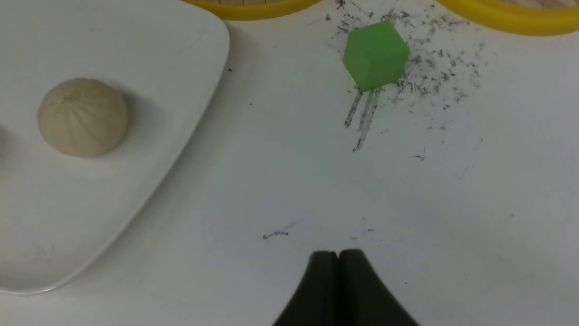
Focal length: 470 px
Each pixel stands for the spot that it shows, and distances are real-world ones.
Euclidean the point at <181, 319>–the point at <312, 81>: 19.3 centimeters
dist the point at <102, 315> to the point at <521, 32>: 38.1 centimeters
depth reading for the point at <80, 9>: 38.0 centimeters
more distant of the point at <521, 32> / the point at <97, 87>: the point at <521, 32>
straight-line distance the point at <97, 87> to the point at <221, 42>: 9.1 centimeters
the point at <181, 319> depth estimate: 27.7 centimeters
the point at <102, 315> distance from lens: 27.7 centimeters
